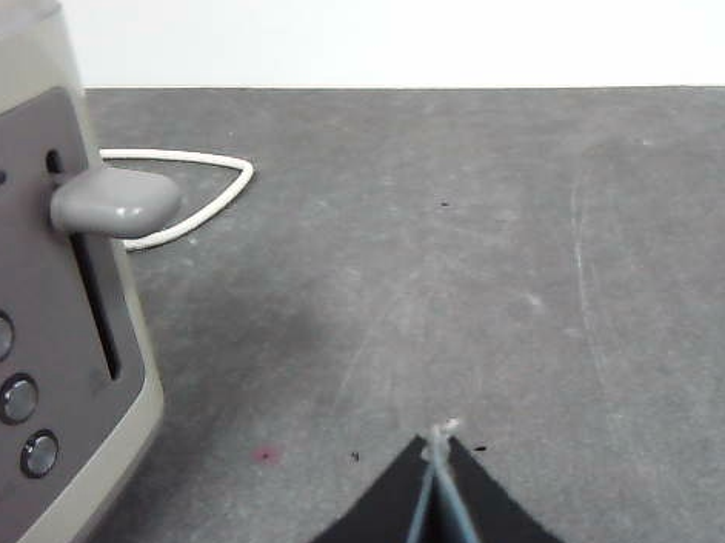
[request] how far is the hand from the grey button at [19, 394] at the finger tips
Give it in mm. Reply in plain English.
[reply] Straight-line range from the fingertips to the grey button at [19, 394]: 129 mm.
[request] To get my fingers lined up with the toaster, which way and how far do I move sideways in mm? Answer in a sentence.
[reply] Relative to the jaws, the side-to-side position of the toaster is 114 mm to the left.
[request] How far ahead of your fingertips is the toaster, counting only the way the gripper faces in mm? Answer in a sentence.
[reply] To be level with the toaster, the gripper must still advance 66 mm.
